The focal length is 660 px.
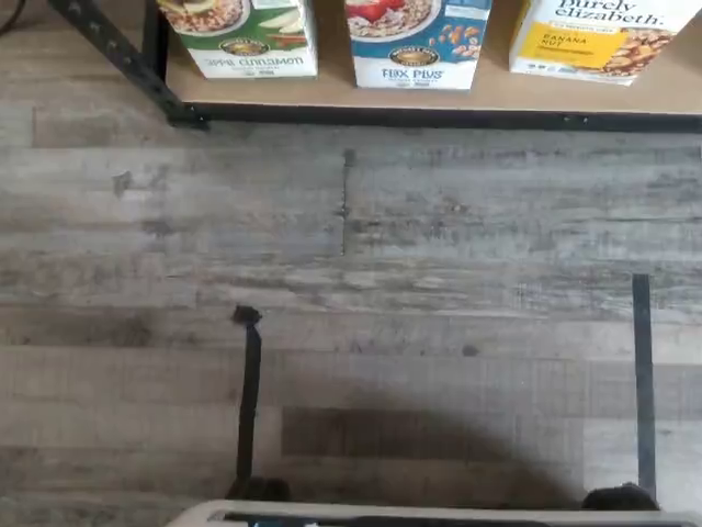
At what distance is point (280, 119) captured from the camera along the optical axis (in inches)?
31.63

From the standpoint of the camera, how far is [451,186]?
804 millimetres

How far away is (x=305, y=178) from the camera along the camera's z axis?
81.8cm

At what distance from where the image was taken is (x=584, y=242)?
0.787 metres

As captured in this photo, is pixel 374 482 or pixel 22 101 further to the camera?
pixel 22 101

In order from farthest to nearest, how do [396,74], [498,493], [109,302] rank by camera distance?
[109,302]
[498,493]
[396,74]

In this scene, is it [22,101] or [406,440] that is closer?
[406,440]

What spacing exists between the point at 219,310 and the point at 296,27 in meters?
0.350

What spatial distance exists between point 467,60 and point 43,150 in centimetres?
54.5

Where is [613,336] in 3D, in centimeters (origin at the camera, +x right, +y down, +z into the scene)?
(29.6, 7.1, 77.6)

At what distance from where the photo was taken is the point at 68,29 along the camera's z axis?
85.8cm

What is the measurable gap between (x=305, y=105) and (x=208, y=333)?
29.7 centimetres

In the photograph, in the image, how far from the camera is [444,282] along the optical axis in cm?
79.4

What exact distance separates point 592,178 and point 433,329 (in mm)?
262

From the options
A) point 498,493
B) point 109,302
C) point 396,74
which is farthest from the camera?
point 109,302

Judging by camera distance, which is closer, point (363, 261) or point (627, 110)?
point (627, 110)

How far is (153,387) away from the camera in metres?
0.812

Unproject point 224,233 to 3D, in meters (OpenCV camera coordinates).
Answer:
(-0.169, -0.052, 0.820)

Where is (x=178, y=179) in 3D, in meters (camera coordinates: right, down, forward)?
(-0.228, -0.120, 0.830)

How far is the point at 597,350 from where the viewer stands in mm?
776

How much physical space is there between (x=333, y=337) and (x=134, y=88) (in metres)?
0.405

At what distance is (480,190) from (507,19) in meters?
0.192

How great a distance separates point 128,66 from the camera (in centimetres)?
65.0
